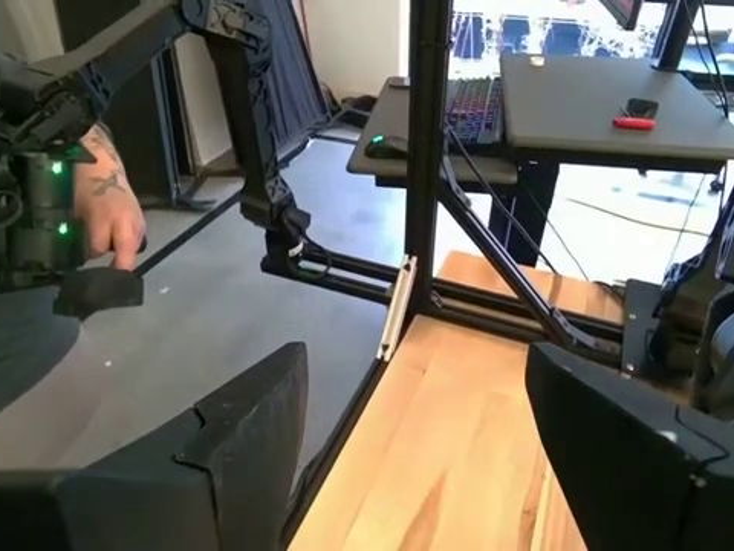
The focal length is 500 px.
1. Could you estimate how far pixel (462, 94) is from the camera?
1.3 m
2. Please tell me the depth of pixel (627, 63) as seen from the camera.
1.3 m
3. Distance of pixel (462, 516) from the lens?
0.5 m
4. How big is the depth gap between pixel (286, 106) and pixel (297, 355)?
3.2 m
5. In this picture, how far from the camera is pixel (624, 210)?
2.7 m
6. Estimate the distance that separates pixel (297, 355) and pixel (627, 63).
1.5 m
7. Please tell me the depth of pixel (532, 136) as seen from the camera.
1.0 m
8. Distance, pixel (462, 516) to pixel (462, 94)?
1.1 m
